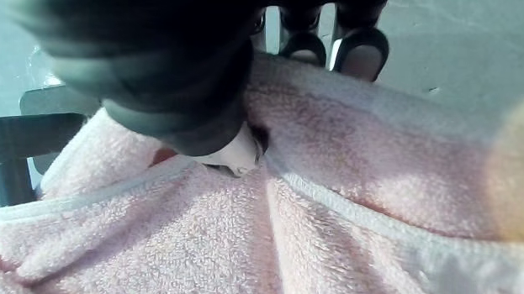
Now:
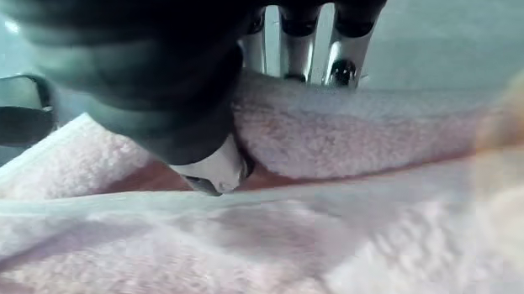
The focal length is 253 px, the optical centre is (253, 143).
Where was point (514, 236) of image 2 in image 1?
out of view
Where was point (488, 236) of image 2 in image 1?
out of view
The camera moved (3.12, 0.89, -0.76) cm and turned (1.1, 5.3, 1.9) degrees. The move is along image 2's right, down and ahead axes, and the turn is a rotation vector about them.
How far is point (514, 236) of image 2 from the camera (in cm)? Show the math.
In image 1: out of view, so can't triangulate
Depth ≈ 11.0 cm
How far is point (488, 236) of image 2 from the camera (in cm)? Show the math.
In image 1: out of view, so can't triangulate
Depth ≈ 11.9 cm
